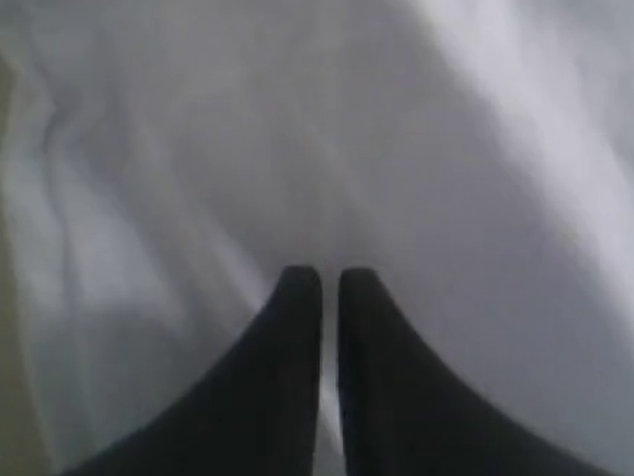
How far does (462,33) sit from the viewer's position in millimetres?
145

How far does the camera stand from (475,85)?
0.474 ft

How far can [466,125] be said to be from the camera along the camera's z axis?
14.6 cm

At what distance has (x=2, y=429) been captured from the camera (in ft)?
0.395

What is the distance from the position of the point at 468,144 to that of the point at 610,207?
44 mm

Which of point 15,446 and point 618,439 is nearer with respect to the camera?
point 15,446

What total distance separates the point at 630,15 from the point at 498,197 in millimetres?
59

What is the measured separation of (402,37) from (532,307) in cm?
6.7

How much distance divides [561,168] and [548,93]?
0.017 meters

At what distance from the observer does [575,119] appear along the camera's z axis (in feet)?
0.528

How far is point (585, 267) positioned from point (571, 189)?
18mm

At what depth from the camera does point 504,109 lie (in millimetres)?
148

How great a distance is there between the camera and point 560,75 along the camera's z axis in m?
0.159

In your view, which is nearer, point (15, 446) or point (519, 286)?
point (15, 446)

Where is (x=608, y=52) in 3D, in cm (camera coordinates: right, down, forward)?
(7.0, -4.4, 16.3)

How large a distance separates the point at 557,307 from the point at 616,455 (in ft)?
0.136

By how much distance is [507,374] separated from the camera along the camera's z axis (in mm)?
160

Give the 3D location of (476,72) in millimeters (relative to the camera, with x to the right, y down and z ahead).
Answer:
(34, -35, 145)

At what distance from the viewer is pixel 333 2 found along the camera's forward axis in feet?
0.437

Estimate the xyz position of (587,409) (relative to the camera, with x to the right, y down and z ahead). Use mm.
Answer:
(63, 40, 169)
